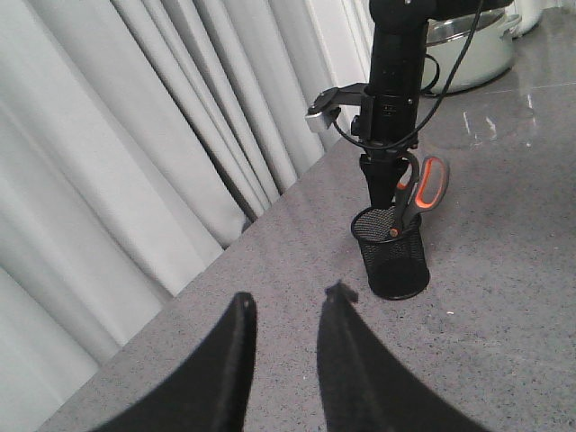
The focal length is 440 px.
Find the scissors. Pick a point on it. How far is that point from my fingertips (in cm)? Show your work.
Where the fingertips would meet: at (287, 324), depth ≈ 11.6 cm
Scissors: at (407, 207), depth ≈ 54.4 cm
Ahead = object depth − fingertip depth = 54.4 − 11.6 = 42.8 cm
Right of the fingertips ≈ 14.6 cm
Down from the fingertips ≈ -2.2 cm
Total distance = √(ahead² + right² + down²) = √(42.8² + 14.6² + (-2.2)²) = 45.3 cm
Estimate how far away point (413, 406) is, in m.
0.067
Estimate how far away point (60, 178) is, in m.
0.650
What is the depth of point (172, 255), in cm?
76.6
